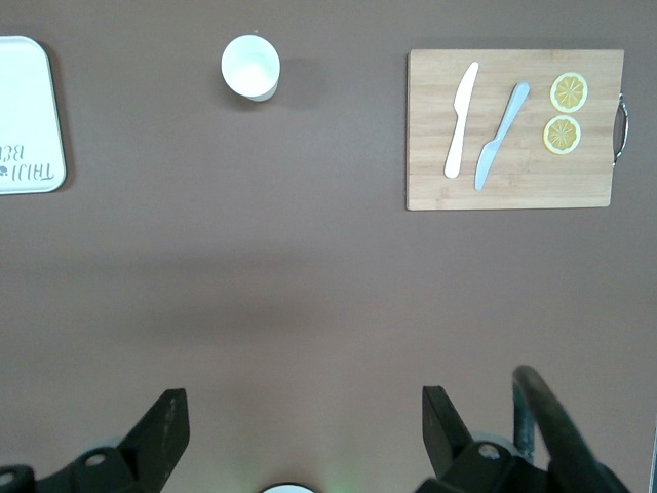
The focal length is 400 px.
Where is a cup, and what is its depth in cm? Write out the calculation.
Pixel: (249, 59)
Edges: (222, 68), (279, 68)
Size in pixels = 279 − 222 = 57 px
True size ≈ 7.6 cm
Depth = focal length × true size / size in pixels = 400 × 7.6 / 57 = 53.3 cm
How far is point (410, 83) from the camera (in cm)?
59.7
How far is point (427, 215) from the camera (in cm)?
63.6
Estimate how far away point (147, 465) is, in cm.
11.7
